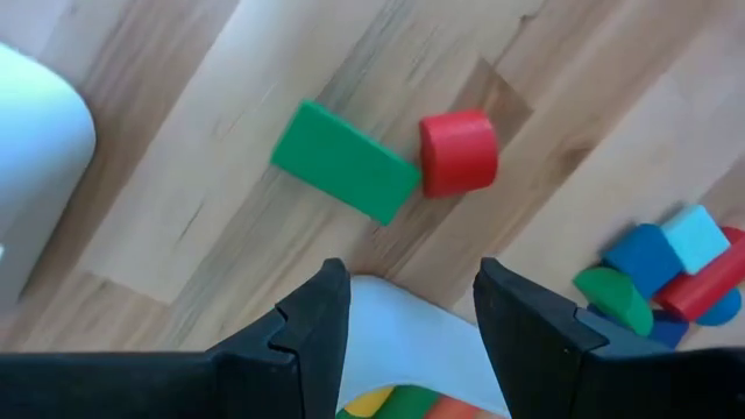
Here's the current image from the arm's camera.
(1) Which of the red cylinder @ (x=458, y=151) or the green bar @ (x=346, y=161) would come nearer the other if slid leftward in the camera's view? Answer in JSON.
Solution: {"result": "the red cylinder"}
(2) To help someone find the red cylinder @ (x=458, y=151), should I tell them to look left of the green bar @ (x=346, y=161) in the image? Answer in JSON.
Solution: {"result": "no"}
